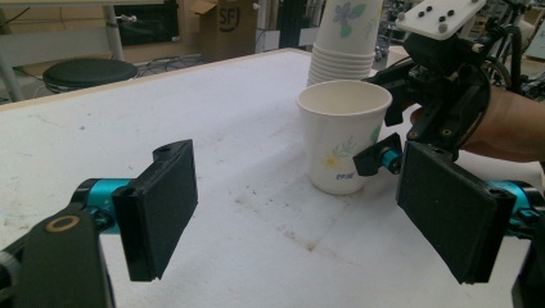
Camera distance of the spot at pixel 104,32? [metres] Maybe 1.816 m.
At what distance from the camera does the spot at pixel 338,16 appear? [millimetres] About 289 mm from the camera.
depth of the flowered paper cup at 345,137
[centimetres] 21.4 cm from the camera.
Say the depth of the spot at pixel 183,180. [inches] Approximately 3.7 in.
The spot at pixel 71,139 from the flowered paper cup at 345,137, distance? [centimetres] Looks like 27.3 cm.
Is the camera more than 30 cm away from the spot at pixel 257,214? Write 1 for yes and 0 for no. 0
